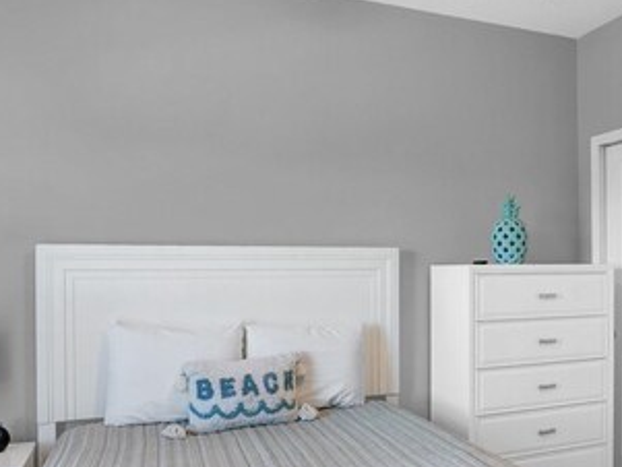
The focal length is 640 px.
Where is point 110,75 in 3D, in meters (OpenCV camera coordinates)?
(-0.85, -0.68, 3.02)

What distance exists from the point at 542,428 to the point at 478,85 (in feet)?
6.12

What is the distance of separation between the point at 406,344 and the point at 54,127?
1892 millimetres

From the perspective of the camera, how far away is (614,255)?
3397 mm

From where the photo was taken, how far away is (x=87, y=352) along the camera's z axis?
2.85 m

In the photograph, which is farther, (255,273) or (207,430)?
(255,273)

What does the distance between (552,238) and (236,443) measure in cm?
223

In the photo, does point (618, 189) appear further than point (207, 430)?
Yes

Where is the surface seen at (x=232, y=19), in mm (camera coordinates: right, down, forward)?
(-345, -995, 3184)

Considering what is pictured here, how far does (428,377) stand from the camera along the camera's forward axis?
10.8 feet

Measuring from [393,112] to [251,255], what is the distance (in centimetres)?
107

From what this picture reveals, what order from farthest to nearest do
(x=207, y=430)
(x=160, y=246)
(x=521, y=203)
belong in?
(x=521, y=203) > (x=160, y=246) > (x=207, y=430)

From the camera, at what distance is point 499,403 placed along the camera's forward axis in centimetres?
291

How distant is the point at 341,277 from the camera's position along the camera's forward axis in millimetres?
3161

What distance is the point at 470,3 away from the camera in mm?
3319

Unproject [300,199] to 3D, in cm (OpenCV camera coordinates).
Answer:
(-3, -16, 319)

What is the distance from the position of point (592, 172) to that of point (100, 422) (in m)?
2.85

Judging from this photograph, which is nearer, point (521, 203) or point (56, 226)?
point (56, 226)

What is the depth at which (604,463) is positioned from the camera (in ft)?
10.0

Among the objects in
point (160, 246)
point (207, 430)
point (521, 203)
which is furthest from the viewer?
point (521, 203)

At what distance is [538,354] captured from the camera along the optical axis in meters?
2.98

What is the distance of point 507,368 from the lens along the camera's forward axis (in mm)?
2933

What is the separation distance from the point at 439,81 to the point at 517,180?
0.71 m
